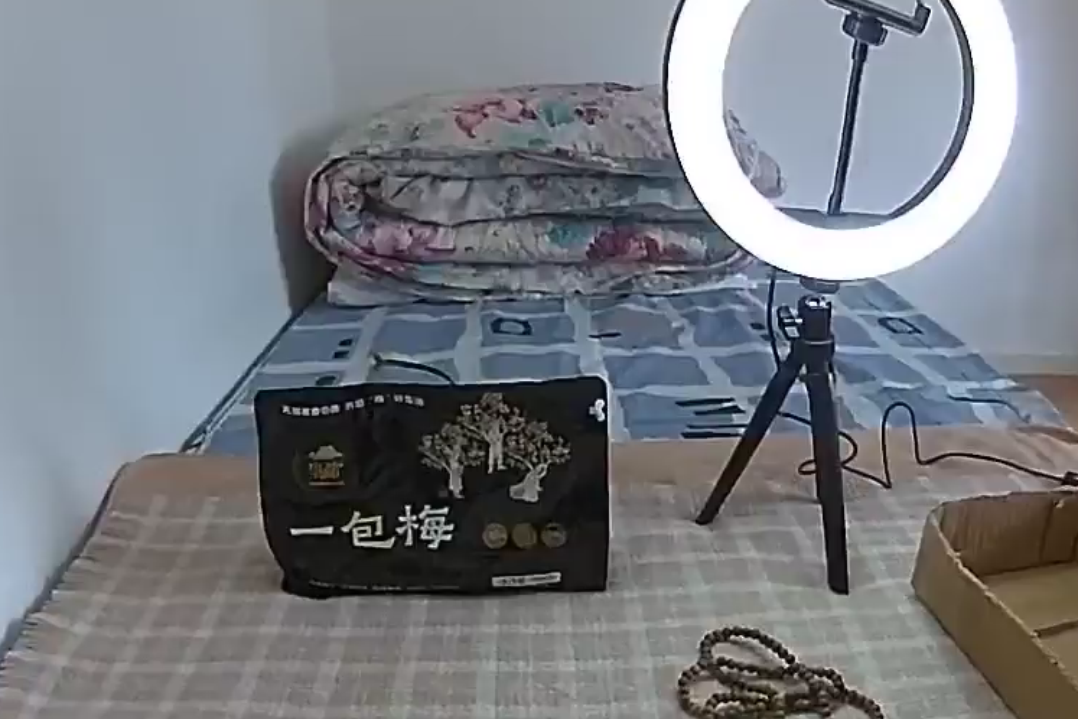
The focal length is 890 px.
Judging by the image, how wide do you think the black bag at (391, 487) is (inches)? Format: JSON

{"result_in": 5.6}

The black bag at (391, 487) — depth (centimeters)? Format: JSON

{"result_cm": 59.6}

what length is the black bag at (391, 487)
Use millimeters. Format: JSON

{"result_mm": 234}

